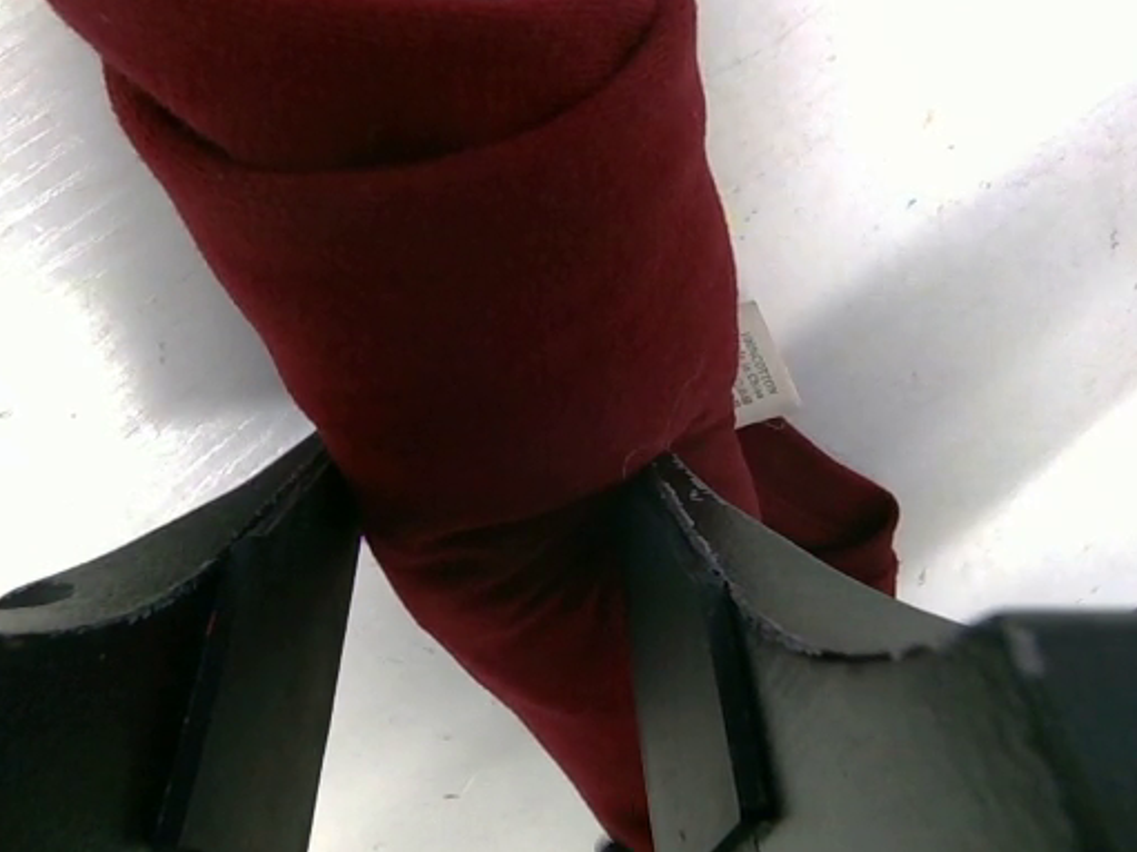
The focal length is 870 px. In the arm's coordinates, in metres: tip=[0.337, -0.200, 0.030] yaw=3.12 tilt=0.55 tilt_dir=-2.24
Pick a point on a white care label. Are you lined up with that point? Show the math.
White care label: at (766, 397)
Going straight down, the gripper lands at: (489, 440)
Offset right in the image: about 0.062 m
Offset up in the image: about -0.008 m, after correcting for the viewing angle (in raw pixels, the point is above the landing spot)
Image right, in the arm's axes = (cos(yaw), sin(yaw)) = (cos(3.12), sin(3.12)) = (-1.000, 0.022)
Image up, in the arm's axes = (-sin(yaw), cos(yaw)) = (-0.022, -1.000)
Move = offset right * image right + offset up * image up = 0.062 * (-1.000, 0.022) + (-0.008) * (-0.022, -1.000) = (-0.062, 0.009) m
Goal = tip + move = (0.337, -0.200) + (-0.062, 0.009) = (0.275, -0.191) m
Length of the move = sqrt((-0.062)^2 + 0.009^2) = 0.063 m
Lined up (within 0.02 m)? 0.063 >= 0.02, so no
